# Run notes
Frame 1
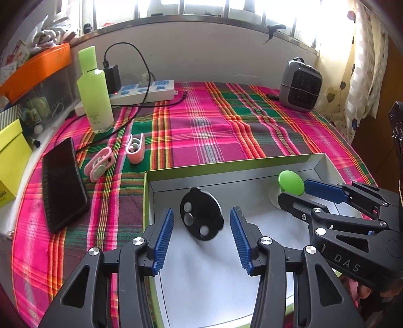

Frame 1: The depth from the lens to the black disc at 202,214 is 12.4 cm.
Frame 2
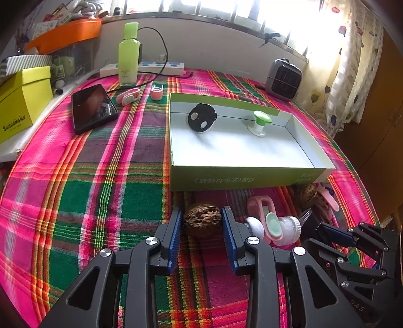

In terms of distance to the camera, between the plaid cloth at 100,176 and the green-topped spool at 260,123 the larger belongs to the green-topped spool.
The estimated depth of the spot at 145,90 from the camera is 27.3 cm.
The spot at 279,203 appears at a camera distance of 15.7 cm.
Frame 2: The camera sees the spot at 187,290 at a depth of 9.0 cm.
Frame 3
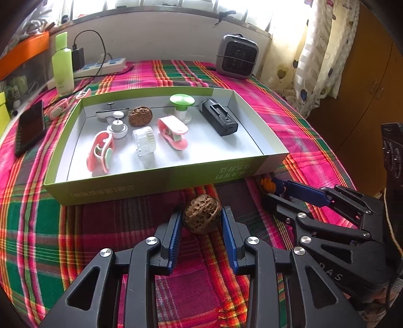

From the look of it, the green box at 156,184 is 11.9 cm from the camera.
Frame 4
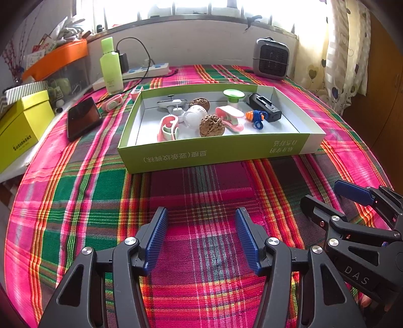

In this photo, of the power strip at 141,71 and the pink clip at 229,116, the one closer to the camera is the pink clip.
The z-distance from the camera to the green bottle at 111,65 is 25.6 cm.
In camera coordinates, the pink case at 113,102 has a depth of 24.2 cm.
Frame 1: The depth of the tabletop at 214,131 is 23.5 cm.
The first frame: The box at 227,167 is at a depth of 15.1 cm.
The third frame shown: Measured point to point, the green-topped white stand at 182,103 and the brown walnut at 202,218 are 13.6 cm apart.
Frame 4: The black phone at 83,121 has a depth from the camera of 21.5 cm.
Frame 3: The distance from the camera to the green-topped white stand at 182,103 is 17.5 cm.
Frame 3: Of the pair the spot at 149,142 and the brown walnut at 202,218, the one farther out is the spot at 149,142.
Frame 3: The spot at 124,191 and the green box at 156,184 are 2.7 cm apart.
